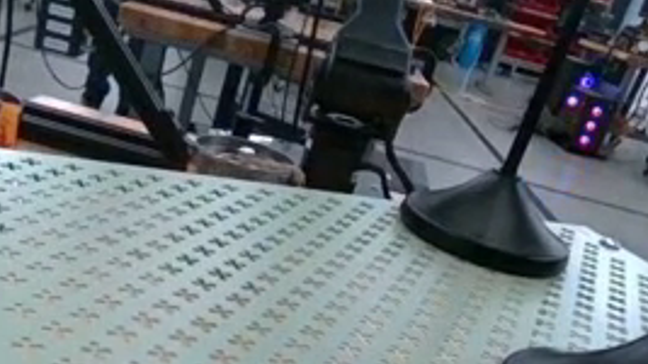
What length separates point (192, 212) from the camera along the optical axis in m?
0.270

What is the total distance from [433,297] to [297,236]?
0.049 m

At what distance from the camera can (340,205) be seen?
32.9 cm

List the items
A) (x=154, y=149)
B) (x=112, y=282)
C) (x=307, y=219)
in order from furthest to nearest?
(x=154, y=149), (x=307, y=219), (x=112, y=282)

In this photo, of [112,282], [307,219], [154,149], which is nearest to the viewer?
[112,282]

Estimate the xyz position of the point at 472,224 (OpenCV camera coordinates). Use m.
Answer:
(0.055, 0.017, 0.323)

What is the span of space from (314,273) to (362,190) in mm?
538

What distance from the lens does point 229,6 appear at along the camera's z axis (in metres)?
2.178

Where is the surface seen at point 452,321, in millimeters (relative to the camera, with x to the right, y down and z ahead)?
(37, 42, 245)

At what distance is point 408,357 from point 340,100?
0.538m

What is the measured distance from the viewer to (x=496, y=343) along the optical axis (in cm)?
23.9

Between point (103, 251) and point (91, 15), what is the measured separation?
544 mm

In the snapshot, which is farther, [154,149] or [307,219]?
[154,149]

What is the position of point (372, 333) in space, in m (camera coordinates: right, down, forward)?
(0.013, 0.041, 0.218)

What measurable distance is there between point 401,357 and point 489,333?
0.156 feet

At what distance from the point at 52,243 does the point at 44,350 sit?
5.9 cm

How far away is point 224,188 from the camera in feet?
1.013

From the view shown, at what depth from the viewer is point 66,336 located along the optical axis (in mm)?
167

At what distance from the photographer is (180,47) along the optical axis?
1918 mm

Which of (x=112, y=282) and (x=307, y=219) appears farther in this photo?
(x=307, y=219)

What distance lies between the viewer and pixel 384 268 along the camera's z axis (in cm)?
27.3

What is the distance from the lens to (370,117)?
74.4 centimetres
